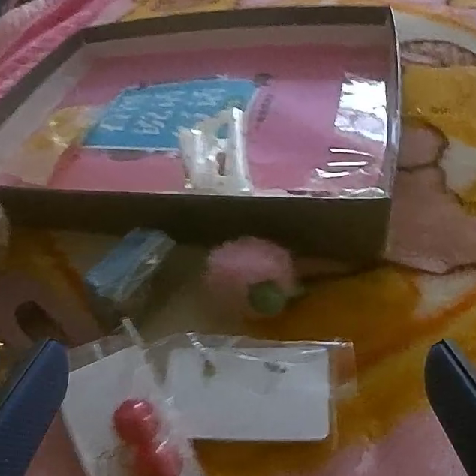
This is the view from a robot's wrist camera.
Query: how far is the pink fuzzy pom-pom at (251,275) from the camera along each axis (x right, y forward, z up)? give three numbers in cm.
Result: (0.3, 18.7, -2.4)
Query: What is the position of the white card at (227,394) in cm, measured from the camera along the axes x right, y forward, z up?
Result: (-0.7, 16.6, -6.7)
